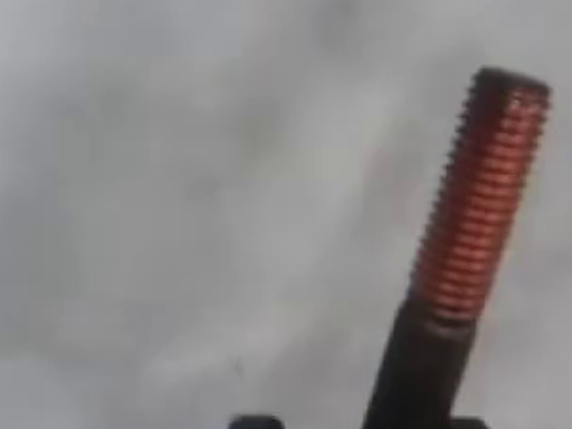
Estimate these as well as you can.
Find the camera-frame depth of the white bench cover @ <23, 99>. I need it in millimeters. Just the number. 125
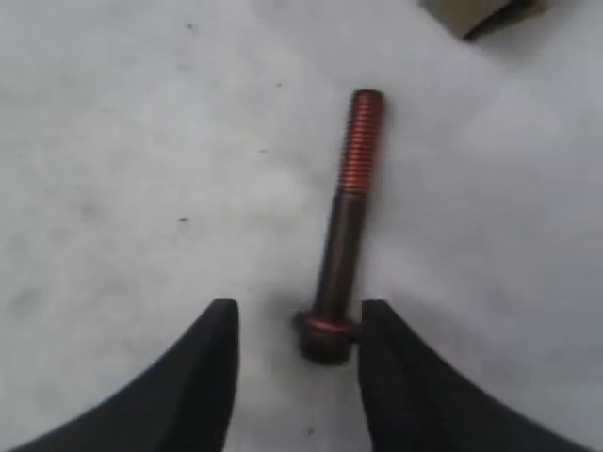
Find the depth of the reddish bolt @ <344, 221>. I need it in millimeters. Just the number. 128
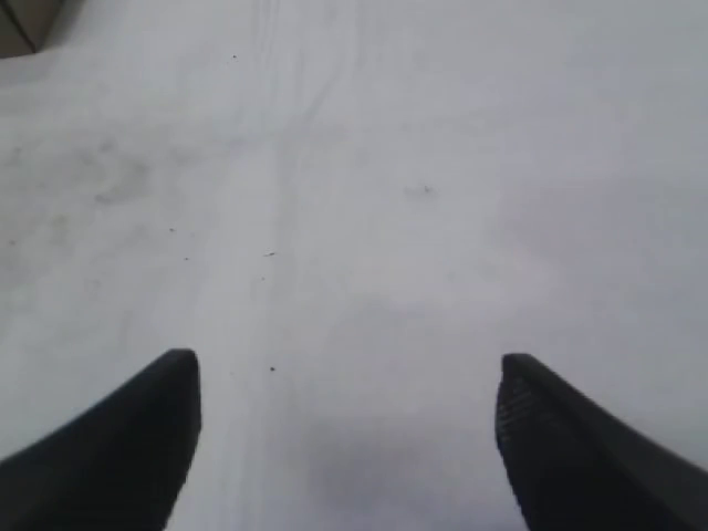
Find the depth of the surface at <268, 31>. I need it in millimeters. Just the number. 309
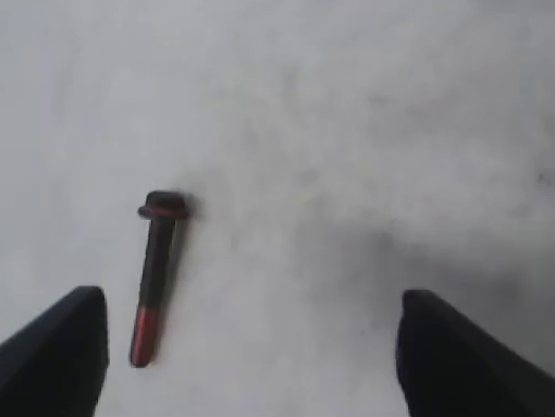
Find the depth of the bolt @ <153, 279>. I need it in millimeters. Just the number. 224
